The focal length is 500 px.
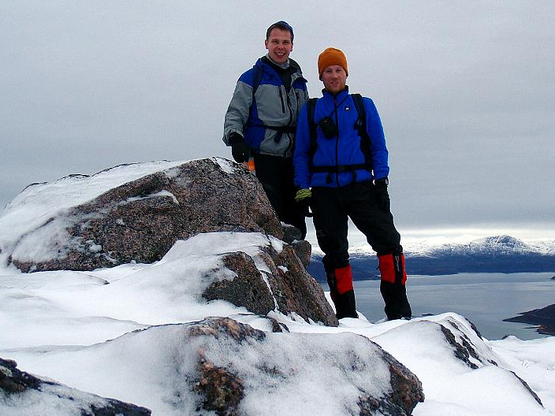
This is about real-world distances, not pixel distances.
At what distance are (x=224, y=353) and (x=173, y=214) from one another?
15.1 ft

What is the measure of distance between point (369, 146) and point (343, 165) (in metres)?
0.46

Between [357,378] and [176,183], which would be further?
[176,183]

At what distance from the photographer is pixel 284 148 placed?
7.05 m

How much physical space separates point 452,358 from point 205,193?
13.4ft

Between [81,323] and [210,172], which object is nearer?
[81,323]

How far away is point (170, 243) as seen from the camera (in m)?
6.55

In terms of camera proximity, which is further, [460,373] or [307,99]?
[307,99]

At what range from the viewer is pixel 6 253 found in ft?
21.6

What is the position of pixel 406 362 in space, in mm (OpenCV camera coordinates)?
(1008, 1203, 3878)

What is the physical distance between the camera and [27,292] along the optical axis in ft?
12.4

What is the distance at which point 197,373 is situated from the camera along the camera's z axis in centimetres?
222

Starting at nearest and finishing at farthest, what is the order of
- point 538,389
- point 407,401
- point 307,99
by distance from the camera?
point 407,401 → point 538,389 → point 307,99

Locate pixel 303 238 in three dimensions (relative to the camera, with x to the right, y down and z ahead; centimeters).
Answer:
(42, 48, 807)

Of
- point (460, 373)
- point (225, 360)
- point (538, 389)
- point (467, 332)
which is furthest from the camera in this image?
point (467, 332)

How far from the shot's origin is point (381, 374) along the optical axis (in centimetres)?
273

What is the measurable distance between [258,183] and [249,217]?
0.70m

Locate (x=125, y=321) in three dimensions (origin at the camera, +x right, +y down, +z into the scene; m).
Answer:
(-1.00, 0.75, 3.42)

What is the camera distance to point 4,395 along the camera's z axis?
1660 mm

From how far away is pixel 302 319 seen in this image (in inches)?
186

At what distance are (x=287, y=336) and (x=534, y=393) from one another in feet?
8.26

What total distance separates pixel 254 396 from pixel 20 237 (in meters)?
5.48

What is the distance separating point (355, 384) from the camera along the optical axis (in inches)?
100
